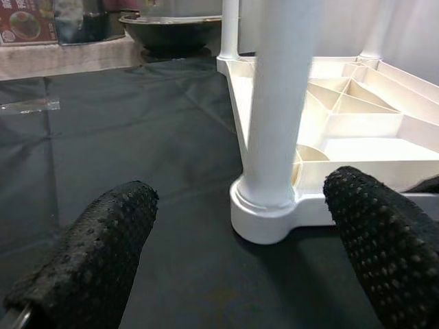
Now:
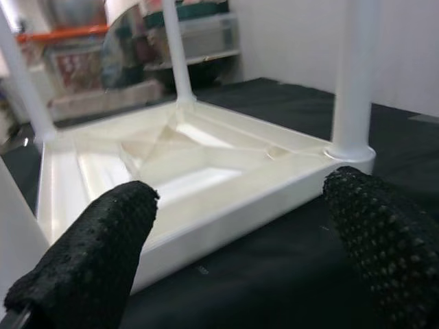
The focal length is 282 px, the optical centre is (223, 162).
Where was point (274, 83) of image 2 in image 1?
hidden
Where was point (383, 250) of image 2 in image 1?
on the gripper
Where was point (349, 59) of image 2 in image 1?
out of view
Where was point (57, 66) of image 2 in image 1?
out of view
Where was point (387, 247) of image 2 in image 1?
on the gripper
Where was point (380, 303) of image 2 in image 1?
on the gripper
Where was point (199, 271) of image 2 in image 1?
out of view
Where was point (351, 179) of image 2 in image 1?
on the gripper
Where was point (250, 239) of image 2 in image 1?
out of view
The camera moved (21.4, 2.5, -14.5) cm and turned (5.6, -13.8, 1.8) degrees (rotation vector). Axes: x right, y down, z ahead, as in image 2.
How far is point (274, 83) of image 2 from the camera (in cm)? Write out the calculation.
In image 1: hidden, so can't triangulate
Depth ≈ 92.6 cm
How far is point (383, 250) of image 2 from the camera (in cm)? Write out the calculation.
In image 1: it moves with the camera, so can't triangulate
Depth ≈ 6.9 cm
